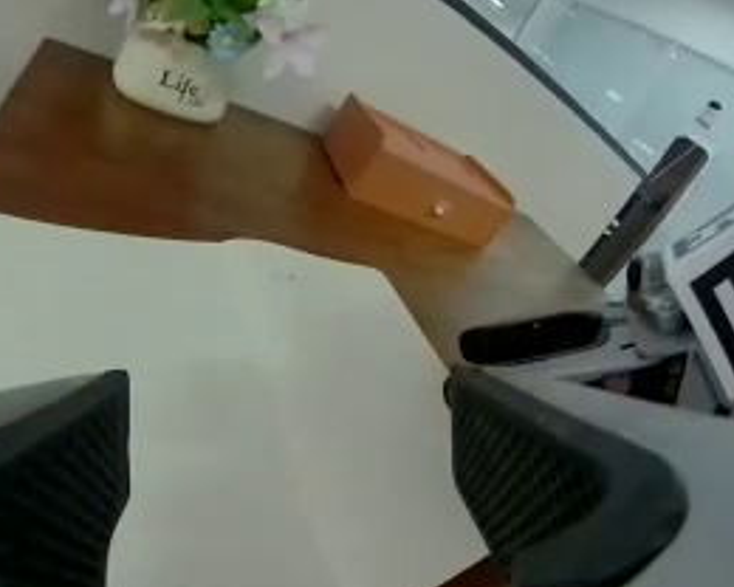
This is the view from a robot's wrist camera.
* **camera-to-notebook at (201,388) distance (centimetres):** 18.5
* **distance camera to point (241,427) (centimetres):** 18.4
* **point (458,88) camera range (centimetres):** 61.7
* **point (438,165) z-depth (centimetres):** 51.5
